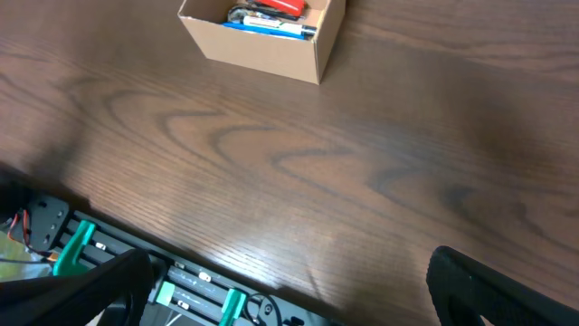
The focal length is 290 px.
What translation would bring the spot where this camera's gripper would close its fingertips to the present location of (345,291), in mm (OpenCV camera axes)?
(71, 121, 258)

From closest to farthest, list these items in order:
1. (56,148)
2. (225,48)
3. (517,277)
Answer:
(517,277) < (225,48) < (56,148)

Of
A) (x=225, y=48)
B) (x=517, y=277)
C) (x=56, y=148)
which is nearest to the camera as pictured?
(x=517, y=277)

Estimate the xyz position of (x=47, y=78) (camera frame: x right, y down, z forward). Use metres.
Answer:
(-0.424, -0.147, 0.514)

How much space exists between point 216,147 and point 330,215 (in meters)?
0.189

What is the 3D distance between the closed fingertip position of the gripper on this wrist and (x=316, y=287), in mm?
292

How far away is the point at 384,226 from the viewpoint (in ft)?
1.202

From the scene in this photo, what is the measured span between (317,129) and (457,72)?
211mm

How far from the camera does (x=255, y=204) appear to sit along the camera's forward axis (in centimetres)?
39.8

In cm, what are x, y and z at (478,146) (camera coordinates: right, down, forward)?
(24.7, -2.0, 37.7)

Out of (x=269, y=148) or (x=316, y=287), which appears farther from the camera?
(x=269, y=148)

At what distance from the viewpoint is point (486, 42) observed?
414 millimetres

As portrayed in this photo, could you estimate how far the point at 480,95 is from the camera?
394mm

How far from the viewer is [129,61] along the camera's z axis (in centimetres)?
49.7

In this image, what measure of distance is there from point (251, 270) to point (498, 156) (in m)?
0.346

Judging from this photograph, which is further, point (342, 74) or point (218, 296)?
point (342, 74)

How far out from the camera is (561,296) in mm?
320

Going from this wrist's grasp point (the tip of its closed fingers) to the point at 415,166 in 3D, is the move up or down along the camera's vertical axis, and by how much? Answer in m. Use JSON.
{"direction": "up", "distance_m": 0.029}

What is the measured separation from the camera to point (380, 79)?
0.422m

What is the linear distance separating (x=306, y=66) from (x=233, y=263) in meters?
0.279

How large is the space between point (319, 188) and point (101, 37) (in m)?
0.475

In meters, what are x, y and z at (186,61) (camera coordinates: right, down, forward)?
(-0.164, -0.165, 0.480)

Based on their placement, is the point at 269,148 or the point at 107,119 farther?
the point at 107,119

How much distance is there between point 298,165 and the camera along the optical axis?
404 millimetres

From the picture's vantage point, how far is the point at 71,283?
0.224 ft

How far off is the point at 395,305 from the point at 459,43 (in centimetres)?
36.9

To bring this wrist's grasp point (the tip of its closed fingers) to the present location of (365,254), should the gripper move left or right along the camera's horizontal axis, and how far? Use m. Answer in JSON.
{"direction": "right", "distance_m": 0.098}
